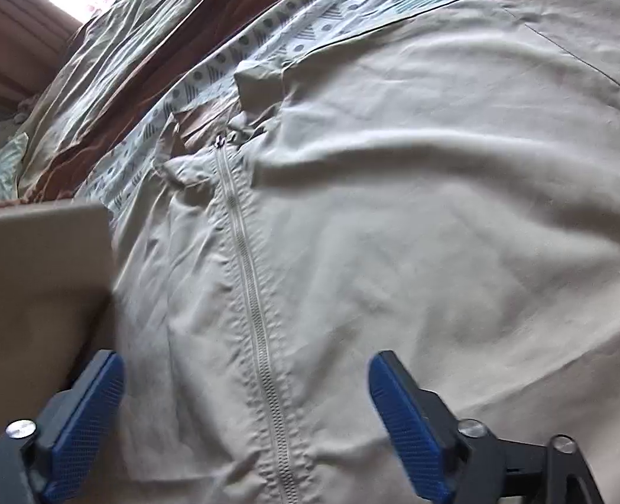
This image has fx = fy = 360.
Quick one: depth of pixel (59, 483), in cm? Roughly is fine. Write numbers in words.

five centimetres

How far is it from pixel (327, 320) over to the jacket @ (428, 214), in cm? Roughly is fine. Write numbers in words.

nine centimetres

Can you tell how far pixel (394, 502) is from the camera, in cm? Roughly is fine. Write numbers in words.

fourteen centimetres

